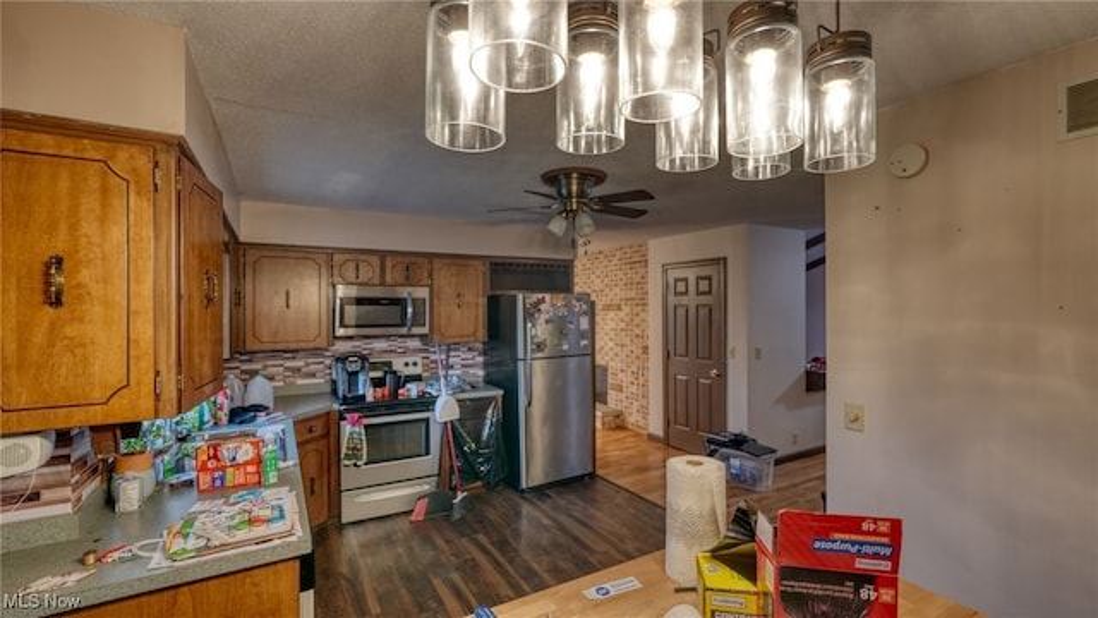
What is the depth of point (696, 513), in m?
1.195
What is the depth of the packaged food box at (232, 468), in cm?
195.7
